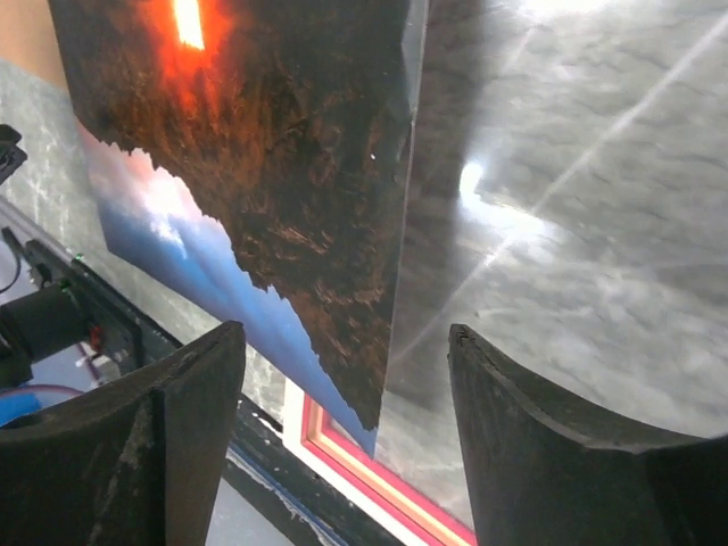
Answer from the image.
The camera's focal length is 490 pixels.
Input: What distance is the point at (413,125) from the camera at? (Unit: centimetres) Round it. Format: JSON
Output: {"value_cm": 16}
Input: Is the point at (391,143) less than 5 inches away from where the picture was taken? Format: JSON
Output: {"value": false}
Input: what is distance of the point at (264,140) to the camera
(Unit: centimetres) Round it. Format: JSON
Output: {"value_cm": 23}
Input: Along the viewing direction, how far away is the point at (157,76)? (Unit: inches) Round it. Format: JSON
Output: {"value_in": 11}
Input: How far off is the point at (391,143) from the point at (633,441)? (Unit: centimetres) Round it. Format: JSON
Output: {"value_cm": 13}
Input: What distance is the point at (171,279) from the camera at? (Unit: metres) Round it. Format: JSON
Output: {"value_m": 0.36}
